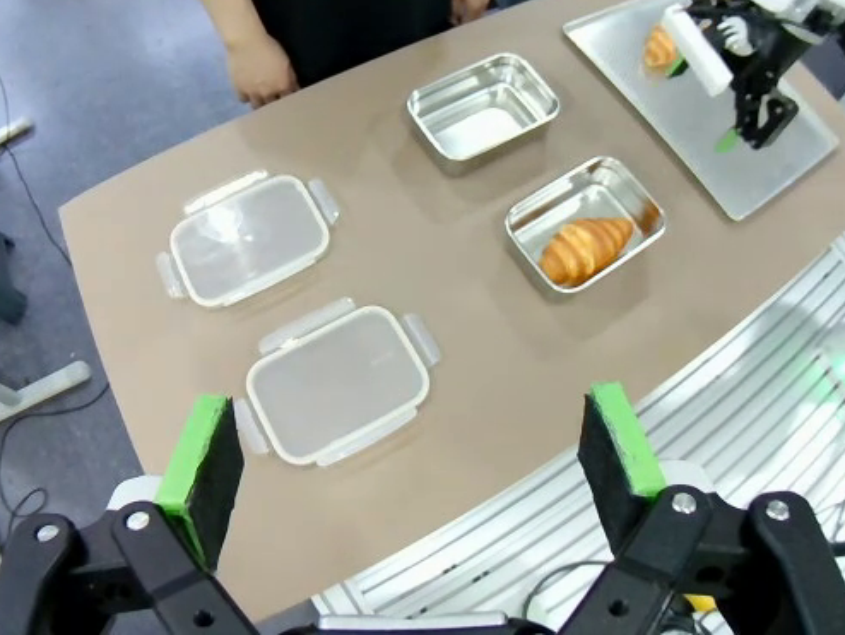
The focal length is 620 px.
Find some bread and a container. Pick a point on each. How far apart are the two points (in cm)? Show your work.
Bread: pixel (589, 245), depth ≈ 70.9 cm
Container: pixel (493, 105), depth ≈ 86.6 cm
Gap in the image plane ≈ 21.7 cm
Depth gap = 86.6 − 70.9 = 15.7 cm
Straight-line distance = √(gap in the image plane² + depth gap²) = √(21.7² + 15.7²) = 26.8 cm
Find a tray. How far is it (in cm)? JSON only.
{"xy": [744, 177], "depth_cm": 81.6}
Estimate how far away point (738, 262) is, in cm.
75.4
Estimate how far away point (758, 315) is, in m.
0.859
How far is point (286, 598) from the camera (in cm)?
56.4
